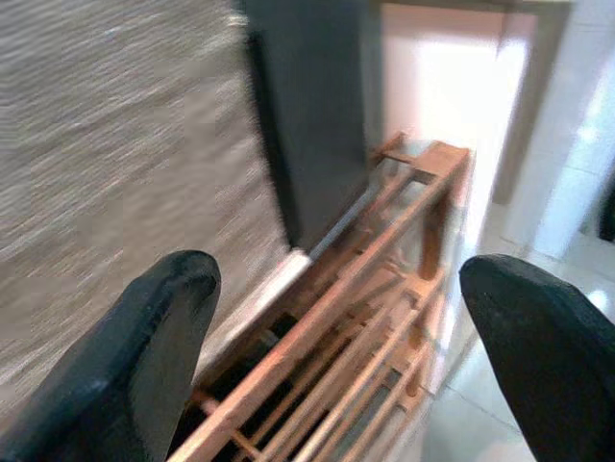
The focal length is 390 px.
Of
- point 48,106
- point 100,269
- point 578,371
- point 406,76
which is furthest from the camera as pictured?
point 406,76

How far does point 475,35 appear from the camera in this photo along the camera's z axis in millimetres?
303

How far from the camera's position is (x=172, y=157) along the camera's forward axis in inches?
6.09

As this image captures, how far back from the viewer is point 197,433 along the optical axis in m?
0.210

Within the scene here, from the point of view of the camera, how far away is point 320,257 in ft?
0.897

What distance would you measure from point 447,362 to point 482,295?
32.91 inches

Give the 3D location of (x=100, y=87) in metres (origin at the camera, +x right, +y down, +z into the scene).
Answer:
(-0.068, -0.046, 0.125)

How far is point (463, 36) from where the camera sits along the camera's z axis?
30.9 centimetres

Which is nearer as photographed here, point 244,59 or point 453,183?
point 244,59

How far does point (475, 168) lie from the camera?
0.389 metres

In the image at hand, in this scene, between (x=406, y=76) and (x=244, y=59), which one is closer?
(x=244, y=59)

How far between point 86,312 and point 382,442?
75.7 cm

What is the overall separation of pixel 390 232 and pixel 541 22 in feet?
0.589

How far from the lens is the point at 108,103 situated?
0.423 ft

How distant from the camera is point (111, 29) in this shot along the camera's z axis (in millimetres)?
121

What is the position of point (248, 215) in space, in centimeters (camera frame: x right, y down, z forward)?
(-3.2, -0.8, 20.4)

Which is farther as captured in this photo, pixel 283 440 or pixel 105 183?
pixel 283 440

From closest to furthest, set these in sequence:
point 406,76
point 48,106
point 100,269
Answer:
1. point 48,106
2. point 100,269
3. point 406,76

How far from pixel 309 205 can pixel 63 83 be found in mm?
152

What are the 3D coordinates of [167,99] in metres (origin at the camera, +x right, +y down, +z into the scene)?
(-0.053, -0.048, 0.144)

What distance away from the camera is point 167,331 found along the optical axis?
70 mm

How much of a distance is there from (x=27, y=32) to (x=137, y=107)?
3.6 centimetres

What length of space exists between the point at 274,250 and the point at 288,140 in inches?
2.62
